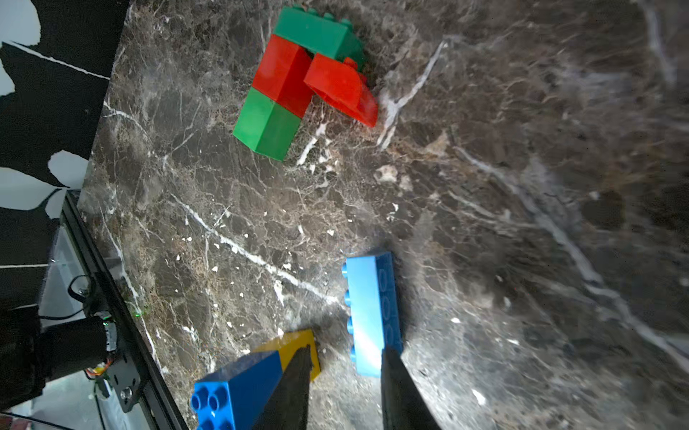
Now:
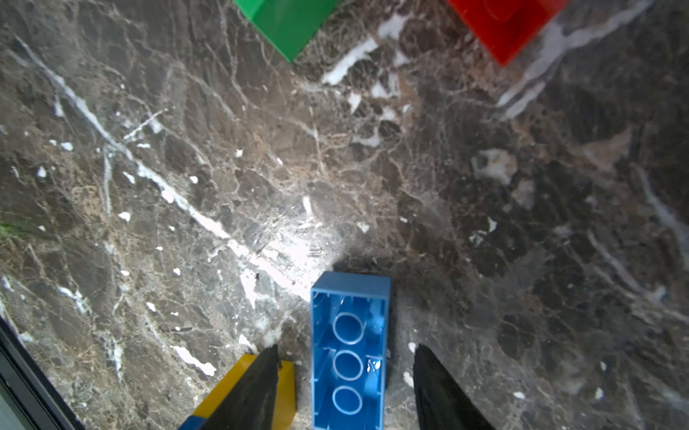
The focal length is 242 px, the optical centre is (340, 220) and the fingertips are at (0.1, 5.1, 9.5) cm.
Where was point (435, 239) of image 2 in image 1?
[369, 226]
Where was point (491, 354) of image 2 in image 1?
[425, 293]
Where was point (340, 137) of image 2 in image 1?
[309, 188]
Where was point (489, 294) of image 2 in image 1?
[409, 250]
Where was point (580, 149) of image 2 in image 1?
[425, 150]
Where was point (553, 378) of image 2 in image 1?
[471, 299]
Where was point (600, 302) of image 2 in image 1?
[475, 232]
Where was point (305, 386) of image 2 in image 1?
[322, 357]
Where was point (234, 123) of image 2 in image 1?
[261, 199]
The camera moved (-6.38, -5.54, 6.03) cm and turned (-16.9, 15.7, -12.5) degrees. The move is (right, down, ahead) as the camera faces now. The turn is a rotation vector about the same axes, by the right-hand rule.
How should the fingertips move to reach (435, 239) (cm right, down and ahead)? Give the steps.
Match in image 1: (369, 226)
Lens distortion: small
Without the rotation = (369, 226) rotated by (16.9, -15.7, 12.5) degrees = (308, 152)
Shift in x = 308 - 435 = -127 px
Pixels from centre = 308 - 340 = -32 px
Depth = (focal length · move right - pixels from centre · move ahead) / shift = (242 · (-6.38) - (-32) · 6.03) / (-127) = (-1543.96 - (-192.96)) / (-127) = -1351 / (-127) = 10.6 cm
Right of the camera = (x - centre x) · depth / focal length = (435 - 340) · 10.6 / 242 = 4.2 cm
Down from the camera = (y - centre y) · depth / focal length = (239 - 220) · 10.6 / 242 = 0.8 cm
Offset = (right, down, depth) - fingertips = (4.2, 0.8, 10.6) - (0.1, 5.1, 9.5) = (4.1, -4.3, 1.1) cm
Between the fingers? no
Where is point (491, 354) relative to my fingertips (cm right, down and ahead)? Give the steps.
Match in image 1: (425, 293)
Lens distortion: small
Without the rotation = (425, 293) rotated by (16.9, -15.7, 12.5) degrees = (345, 226)
Shift in x = 345 - 491 = -146 px
Pixels from centre = 345 - 340 = 5 px
Depth = (focal length · move right - pixels from centre · move ahead) / shift = (242 · (-6.38) - 5 · 6.03) / (-146) = (-1543.96 - 30.15) / (-146) = -1574.11 / (-146) = 10.8 cm
Right of the camera ≈ 6.7 cm
Down from the camera ≈ 5.6 cm
Offset = (right, down, depth) - fingertips = (6.7, 5.6, 10.8) - (0.1, 5.1, 9.5) = (6.6, 0.5, 1.3) cm
Between the fingers? no
